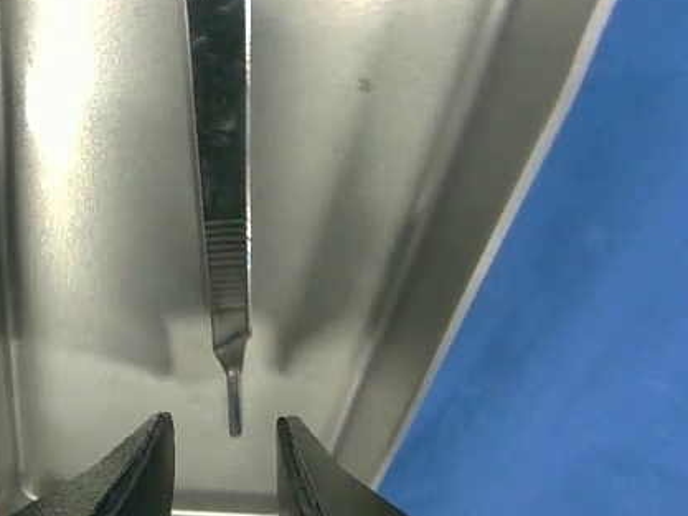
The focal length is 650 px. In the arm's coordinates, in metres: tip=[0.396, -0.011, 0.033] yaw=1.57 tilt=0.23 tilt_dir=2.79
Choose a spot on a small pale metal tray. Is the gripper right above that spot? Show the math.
Small pale metal tray: pixel (414, 79)
Spot straight below the gripper: (224, 374)
Gap right in the image ≈ 0.037 m
Gap up in the image ≈ 0.072 m
Image right, in the arm's axes = (cos(yaw), sin(yaw)) = (cos(1.57), sin(1.57)) = (0.001, 1.000)
Image up, in the arm's axes = (-sin(yaw), cos(yaw)) = (-1.000, 0.001)
Move = gap right × image right + gap up × image up = 0.037 × (0.001, 1.000) + 0.072 × (-1.000, 0.001) = (-0.072, 0.037) m
Target = tip + move = (0.396, -0.011) + (-0.072, 0.037) = (0.324, 0.026) m
Length of the move = √((-0.072)² + 0.037²) = 0.081 m
Lined up (within 0.02 m)? 0.081 ≥ 0.02, so no
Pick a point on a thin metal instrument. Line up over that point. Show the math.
Thin metal instrument: pixel (225, 261)
Spot straight below the gripper: (224, 374)
Gap right in the image ≈ 0.001 m
Gap up in the image ≈ 0.035 m
Image right, in the arm's axes = (cos(yaw), sin(yaw)) = (cos(1.57), sin(1.57)) = (0.001, 1.000)
Image up, in the arm's axes = (-sin(yaw), cos(yaw)) = (-1.000, 0.001)
Move = gap right × image right + gap up × image up = 0.001 × (0.001, 1.000) + 0.035 × (-1.000, 0.001) = (-0.035, 0.001) m
Target = tip + move = (0.396, -0.011) + (-0.035, 0.001) = (0.361, -0.010) m
Length of the move = √((-0.035)² + 0.001²) = 0.035 m
Lined up before the move (within 0.02 m)? 0.035 ≥ 0.02, so no
